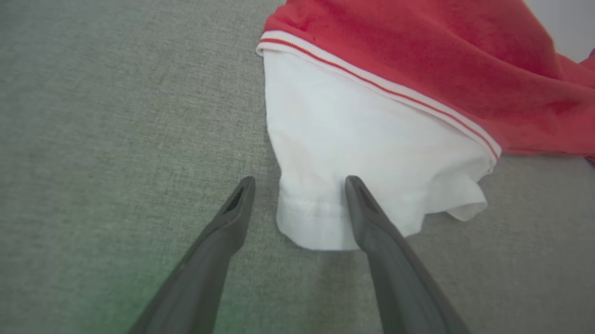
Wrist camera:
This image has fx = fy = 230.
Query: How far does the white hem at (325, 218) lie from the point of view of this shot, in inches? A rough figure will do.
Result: 4 in
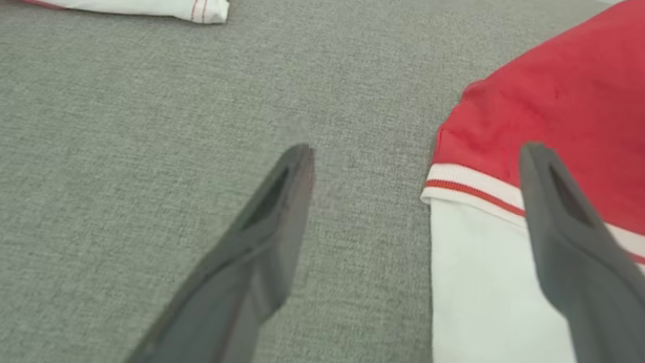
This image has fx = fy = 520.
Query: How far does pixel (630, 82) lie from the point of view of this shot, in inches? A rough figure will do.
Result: 7 in
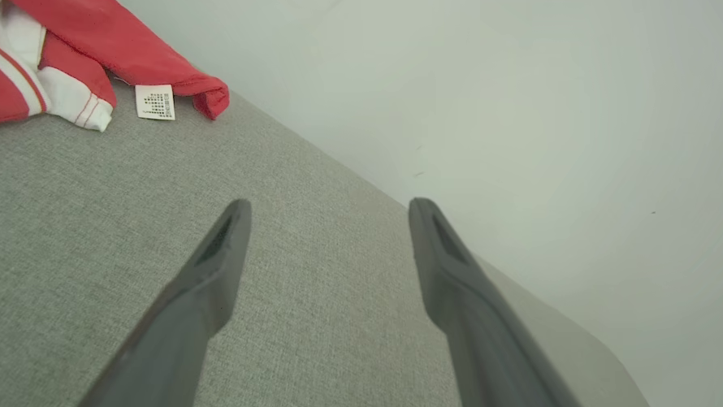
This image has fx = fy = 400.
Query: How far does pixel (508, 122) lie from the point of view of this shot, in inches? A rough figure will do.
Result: 25 in
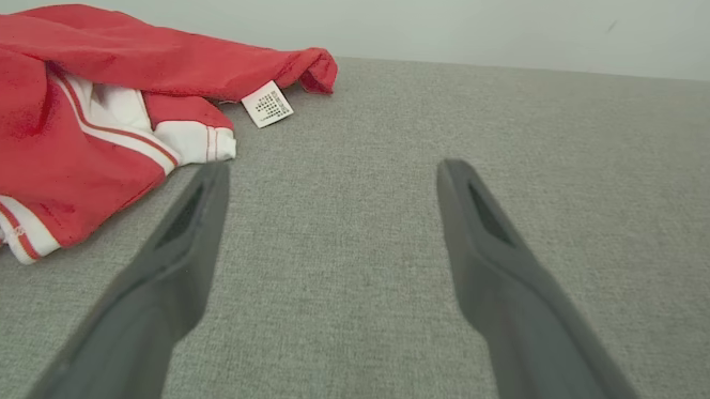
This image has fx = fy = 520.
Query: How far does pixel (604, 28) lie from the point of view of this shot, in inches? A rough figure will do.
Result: 23 in
